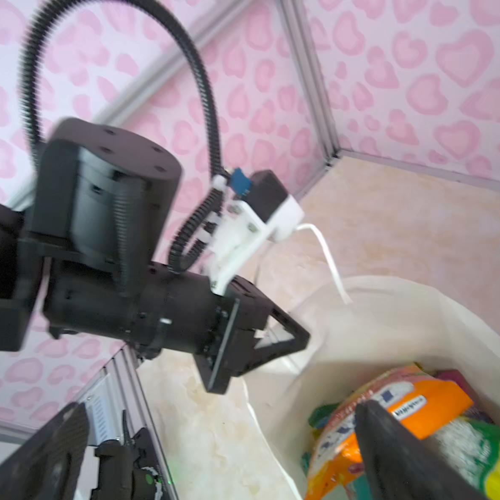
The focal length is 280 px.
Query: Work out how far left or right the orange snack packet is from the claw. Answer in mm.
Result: Right by 138 mm
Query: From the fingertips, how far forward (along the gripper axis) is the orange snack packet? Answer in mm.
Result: 63 mm
